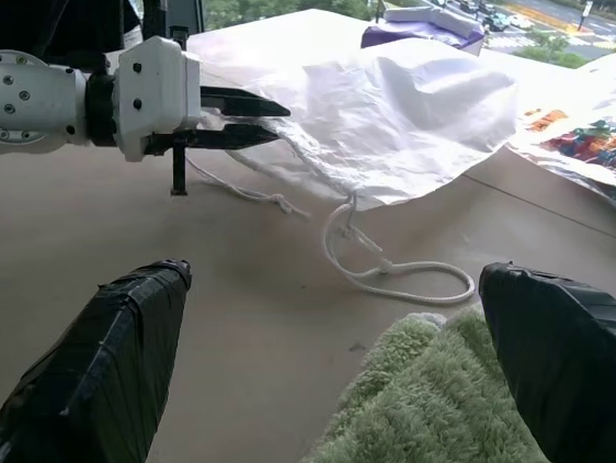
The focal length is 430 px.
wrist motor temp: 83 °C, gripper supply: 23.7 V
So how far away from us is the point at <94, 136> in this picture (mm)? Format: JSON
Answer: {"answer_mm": 266}
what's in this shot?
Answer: A white robot arm with black jaws is at a white sheet or bag with a cord, on a pale surface with a fluffy cloth in front and a window view behind.
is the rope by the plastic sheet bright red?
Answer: No, it's white.
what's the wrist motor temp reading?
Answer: The wrist motor temp is 83 °C.
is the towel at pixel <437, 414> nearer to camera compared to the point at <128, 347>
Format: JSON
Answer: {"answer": false}
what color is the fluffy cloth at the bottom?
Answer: Light green.
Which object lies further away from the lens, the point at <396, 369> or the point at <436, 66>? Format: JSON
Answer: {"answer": "point at <436, 66>"}
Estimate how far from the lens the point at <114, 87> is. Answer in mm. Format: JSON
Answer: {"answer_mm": 251}
